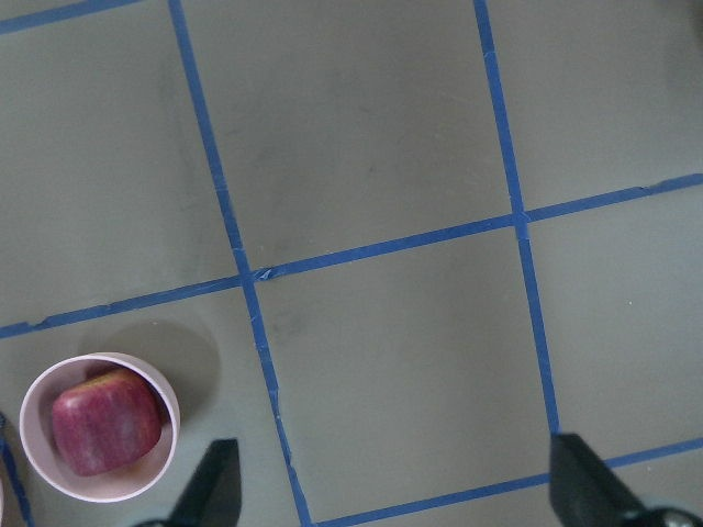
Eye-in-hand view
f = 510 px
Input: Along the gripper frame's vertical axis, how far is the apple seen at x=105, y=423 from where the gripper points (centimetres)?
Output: Move the gripper 8.1 cm down.
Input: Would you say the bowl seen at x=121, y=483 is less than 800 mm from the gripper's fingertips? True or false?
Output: true
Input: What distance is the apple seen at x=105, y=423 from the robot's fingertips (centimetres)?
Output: About 29.5 cm straight-line.
